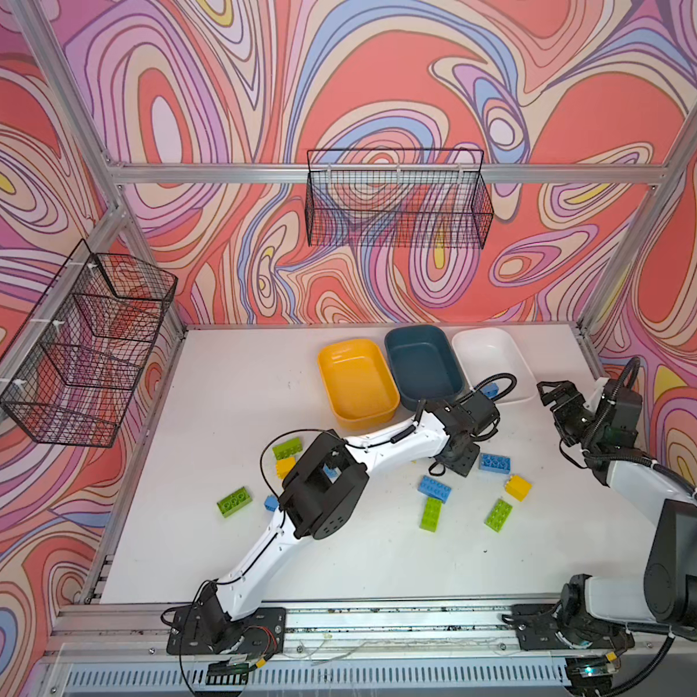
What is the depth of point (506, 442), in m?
1.006
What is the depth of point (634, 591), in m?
0.533
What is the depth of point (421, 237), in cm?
109.3
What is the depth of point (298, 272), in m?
1.153
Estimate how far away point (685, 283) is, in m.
0.898
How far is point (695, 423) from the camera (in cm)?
85.7
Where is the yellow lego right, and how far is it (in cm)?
(517, 487), 90.9 cm
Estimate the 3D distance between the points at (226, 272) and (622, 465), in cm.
99.8
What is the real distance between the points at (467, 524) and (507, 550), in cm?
8.7
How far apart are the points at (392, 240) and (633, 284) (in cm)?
62.5
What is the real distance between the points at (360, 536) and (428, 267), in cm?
70.4
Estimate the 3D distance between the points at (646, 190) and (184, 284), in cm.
117.8
